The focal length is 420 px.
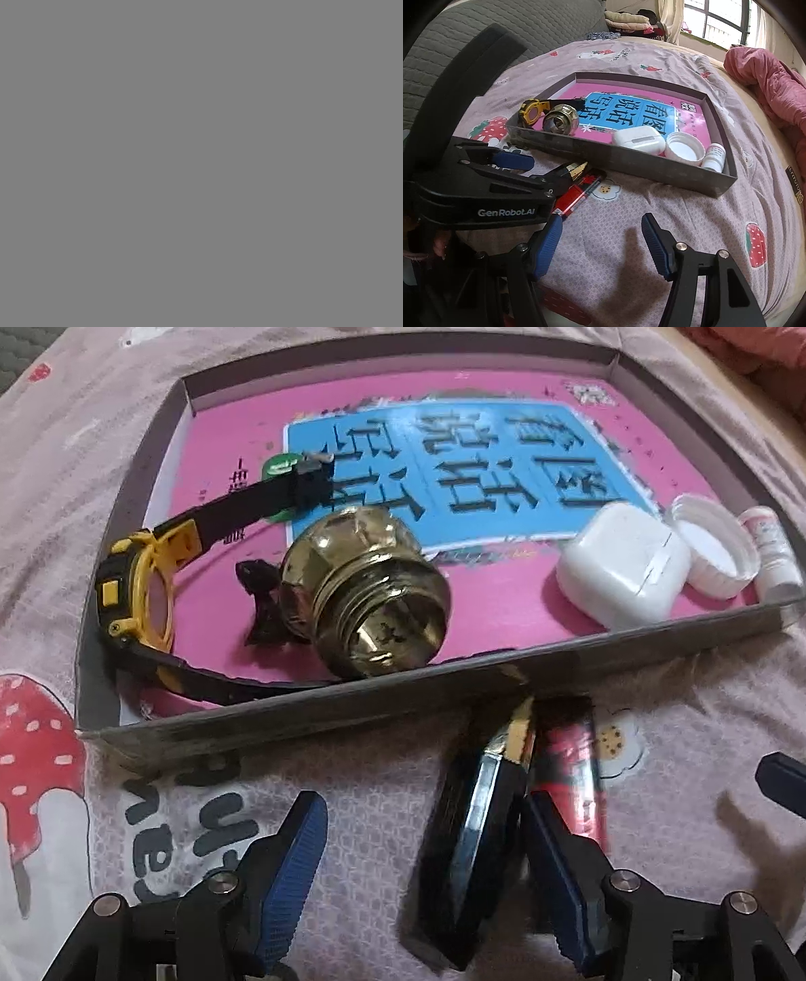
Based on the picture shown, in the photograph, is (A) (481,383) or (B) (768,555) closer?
(B) (768,555)

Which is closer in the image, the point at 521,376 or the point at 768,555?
the point at 768,555

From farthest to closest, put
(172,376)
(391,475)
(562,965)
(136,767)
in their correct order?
1. (172,376)
2. (391,475)
3. (136,767)
4. (562,965)

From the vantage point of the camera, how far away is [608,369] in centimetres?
23.0

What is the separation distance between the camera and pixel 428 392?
0.21m

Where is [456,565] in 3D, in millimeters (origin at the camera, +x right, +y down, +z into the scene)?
(19, -32, 148)

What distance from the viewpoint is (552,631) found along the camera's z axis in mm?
136

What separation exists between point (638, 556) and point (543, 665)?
0.06 metres

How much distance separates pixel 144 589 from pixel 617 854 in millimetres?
169

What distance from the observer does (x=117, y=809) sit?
10.8cm

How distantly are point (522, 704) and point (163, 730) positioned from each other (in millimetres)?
104

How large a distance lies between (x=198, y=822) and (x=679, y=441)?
1.019 feet

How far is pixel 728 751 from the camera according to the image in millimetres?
126

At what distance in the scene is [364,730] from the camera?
127 millimetres

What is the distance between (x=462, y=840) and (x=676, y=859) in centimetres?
8.0

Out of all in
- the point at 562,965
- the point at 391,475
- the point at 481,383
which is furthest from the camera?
the point at 481,383

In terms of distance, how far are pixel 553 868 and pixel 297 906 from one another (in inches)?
2.39

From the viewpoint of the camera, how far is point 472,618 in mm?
138

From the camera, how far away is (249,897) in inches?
2.71

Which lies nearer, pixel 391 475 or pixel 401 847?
pixel 401 847

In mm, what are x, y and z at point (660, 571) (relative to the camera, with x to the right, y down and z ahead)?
(88, -31, 123)

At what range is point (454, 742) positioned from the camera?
0.13m

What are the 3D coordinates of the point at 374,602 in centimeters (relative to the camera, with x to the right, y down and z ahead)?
(-0.6, -1.1, 9.2)
